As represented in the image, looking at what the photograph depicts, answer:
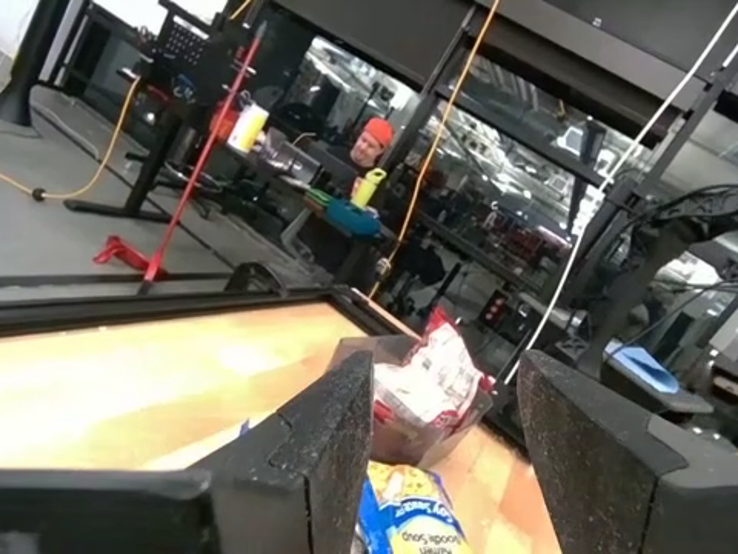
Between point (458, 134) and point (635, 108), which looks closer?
point (635, 108)

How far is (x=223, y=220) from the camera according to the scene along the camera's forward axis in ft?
12.518

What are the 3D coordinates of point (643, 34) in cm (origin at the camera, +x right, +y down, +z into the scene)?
(157.5, -139.0, 275.4)

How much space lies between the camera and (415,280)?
11.483 ft

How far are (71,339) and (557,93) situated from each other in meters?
3.208

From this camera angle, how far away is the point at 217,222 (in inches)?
146.90

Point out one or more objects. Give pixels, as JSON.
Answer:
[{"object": "person", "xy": [365, 146]}]

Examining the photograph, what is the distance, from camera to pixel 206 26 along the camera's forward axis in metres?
2.217

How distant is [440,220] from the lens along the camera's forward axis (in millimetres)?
3416

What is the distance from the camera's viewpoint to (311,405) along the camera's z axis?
0.254 feet

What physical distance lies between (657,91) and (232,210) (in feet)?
9.429

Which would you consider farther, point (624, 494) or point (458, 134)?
point (458, 134)

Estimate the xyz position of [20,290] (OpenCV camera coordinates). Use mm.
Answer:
(-1280, 49, 1895)

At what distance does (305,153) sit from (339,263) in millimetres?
579

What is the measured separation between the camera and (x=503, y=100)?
3.137 metres

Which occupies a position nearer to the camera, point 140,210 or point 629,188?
point 629,188

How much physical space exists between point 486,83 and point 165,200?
2.299m

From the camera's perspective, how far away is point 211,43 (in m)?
2.185
